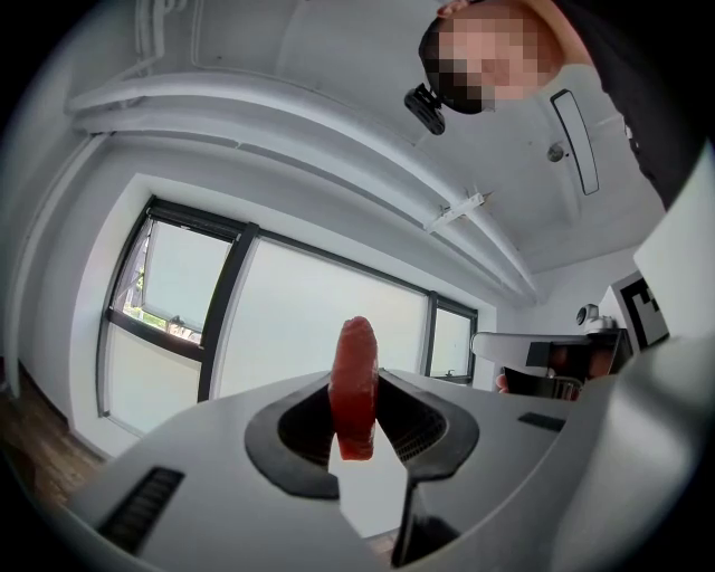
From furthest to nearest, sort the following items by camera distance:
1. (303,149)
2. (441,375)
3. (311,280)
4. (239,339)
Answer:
(441,375) → (311,280) → (239,339) → (303,149)

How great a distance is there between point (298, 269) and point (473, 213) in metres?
1.149

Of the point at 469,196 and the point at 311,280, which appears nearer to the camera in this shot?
the point at 469,196

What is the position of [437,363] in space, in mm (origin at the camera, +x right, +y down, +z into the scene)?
(770, 733, 1473)

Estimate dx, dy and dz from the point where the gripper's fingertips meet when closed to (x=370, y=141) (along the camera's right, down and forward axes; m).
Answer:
(0.041, -0.656, 0.447)

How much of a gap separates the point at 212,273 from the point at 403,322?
59.73 inches

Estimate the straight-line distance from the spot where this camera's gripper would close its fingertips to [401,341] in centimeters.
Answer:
139.1

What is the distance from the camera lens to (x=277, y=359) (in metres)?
0.971

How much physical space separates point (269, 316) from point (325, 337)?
399 mm

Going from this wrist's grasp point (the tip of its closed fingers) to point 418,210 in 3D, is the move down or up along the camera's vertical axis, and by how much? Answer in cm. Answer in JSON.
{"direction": "up", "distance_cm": 49.8}

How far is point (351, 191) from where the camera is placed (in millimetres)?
901

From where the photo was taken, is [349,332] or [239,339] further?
[239,339]

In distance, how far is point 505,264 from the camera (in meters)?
1.237

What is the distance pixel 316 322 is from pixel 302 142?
1031mm

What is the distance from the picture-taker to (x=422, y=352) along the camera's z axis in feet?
4.674

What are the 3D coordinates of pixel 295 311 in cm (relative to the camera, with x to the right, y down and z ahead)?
(-41.7, 15.0, 107.3)

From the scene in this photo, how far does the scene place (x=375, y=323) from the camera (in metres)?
1.314

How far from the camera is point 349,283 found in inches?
50.15

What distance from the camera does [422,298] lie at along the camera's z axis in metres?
1.570

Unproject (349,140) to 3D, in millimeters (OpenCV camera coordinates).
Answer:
(-44, -711, 651)

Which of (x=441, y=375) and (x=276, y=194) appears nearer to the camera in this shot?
(x=276, y=194)

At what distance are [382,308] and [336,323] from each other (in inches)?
15.95

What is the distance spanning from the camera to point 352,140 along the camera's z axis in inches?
25.70

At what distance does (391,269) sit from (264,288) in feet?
2.995

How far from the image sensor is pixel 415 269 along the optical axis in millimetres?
1174

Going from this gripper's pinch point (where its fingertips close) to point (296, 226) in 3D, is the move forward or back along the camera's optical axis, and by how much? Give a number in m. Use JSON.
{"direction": "forward", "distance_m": 0.806}

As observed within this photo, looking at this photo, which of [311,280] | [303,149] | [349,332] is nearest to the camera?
[349,332]
